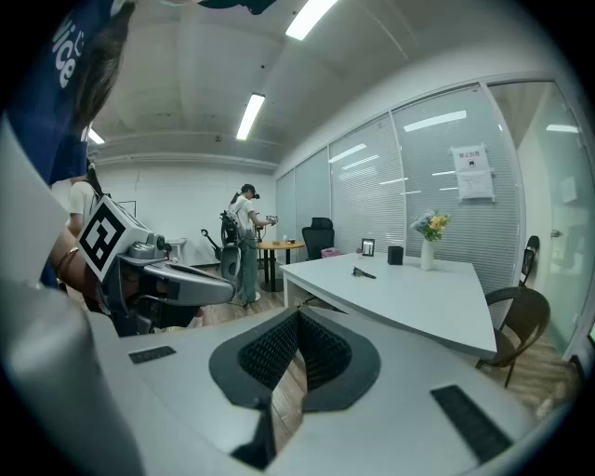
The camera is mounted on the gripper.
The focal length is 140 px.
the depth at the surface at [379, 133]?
Estimated at 132.3cm.
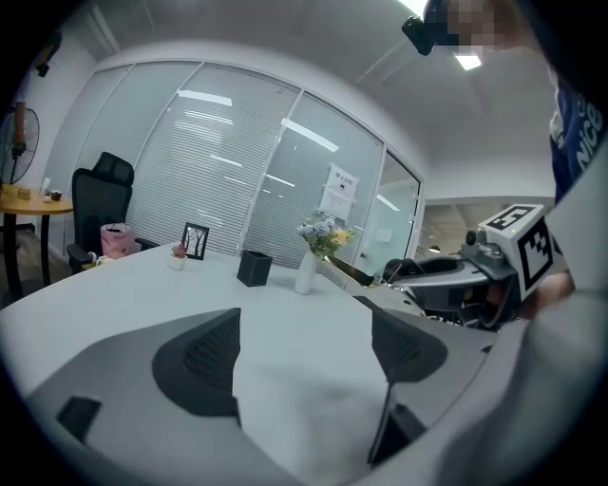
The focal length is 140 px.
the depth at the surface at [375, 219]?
Estimated at 168.1cm.
